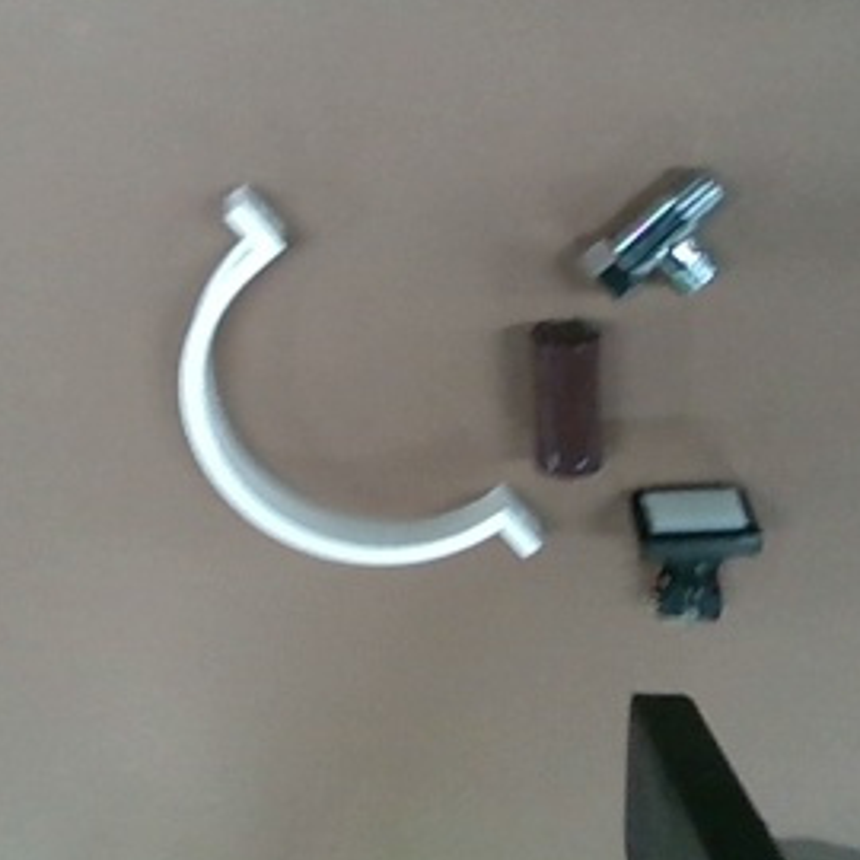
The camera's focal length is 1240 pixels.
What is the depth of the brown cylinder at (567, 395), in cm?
51.7
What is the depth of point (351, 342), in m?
0.528
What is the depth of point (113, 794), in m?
0.623
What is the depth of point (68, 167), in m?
0.508
